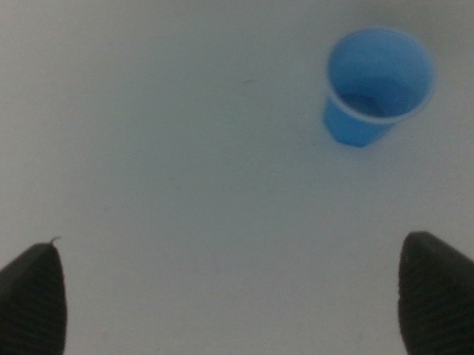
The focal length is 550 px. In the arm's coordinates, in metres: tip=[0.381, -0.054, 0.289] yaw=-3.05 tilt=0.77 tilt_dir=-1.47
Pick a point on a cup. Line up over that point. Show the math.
Cup: pixel (378, 86)
Where the gripper would land: (236, 333)
Gap right in the image ≈ 0.115 m
Gap up in the image ≈ 0.171 m
Image right, in the arm's axes = (cos(yaw), sin(yaw)) = (cos(-3.05), sin(-3.05)) = (-0.996, -0.091)
Image up, in the arm's axes = (-sin(yaw), cos(yaw)) = (0.091, -0.996)
Move = gap right * image right + gap up * image up = 0.115 * (-0.996, -0.091) + 0.171 * (0.091, -0.996) = (-0.099, -0.181) m
Goal = tip + move = (0.381, -0.054) + (-0.099, -0.181) = (0.282, -0.235) m
Length of the move = sqrt((-0.099)^2 + (-0.181)^2) = 0.206 m
Already lined up (within 0.02 m)? 0.206 >= 0.02, so no
